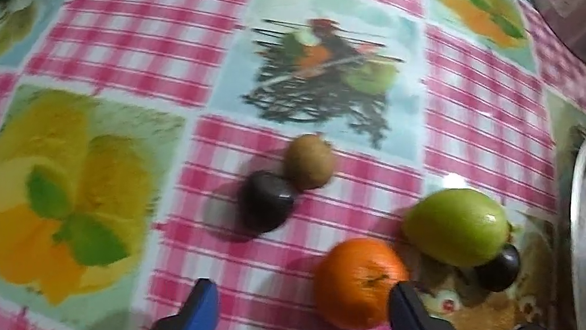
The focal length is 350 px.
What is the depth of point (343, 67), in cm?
19.3
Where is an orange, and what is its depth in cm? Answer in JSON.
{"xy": [356, 279], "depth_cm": 12.8}
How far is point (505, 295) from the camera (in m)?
0.174
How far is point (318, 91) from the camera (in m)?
0.185
